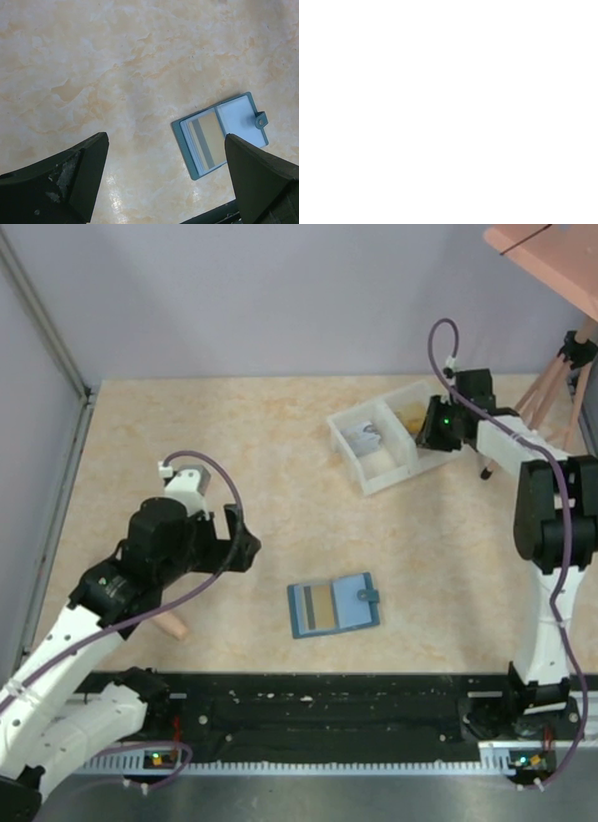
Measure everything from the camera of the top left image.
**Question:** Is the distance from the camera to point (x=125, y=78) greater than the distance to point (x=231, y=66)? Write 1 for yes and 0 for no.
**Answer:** 0

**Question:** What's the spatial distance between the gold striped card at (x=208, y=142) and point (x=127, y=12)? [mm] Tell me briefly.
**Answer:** Somewhere around 250 mm.

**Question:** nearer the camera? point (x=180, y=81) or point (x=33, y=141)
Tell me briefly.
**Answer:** Point (x=33, y=141).

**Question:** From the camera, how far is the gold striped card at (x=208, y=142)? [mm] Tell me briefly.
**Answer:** About 340 mm from the camera.

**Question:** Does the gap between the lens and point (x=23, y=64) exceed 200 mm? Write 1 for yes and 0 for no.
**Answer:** 1

